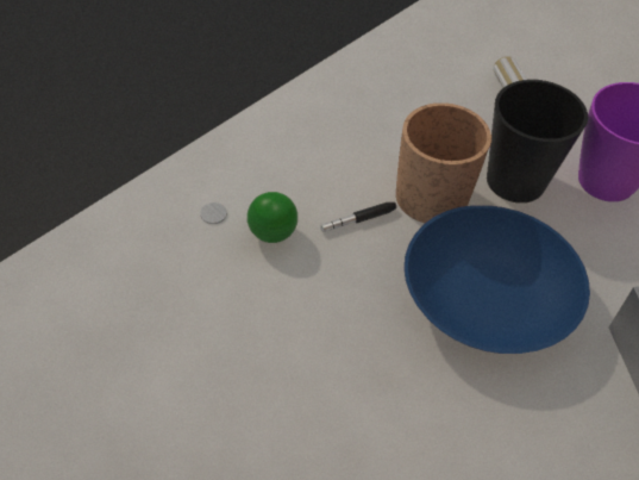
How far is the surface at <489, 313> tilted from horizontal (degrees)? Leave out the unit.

0

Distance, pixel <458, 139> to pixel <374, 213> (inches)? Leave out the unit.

4

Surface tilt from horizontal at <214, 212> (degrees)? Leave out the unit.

0

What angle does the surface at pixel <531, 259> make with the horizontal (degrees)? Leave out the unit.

35

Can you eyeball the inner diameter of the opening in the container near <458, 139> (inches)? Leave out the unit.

2

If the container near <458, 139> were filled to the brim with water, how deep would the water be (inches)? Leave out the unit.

3

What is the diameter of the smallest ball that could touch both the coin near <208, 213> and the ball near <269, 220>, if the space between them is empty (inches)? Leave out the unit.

1

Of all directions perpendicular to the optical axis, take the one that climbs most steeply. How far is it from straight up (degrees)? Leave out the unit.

51

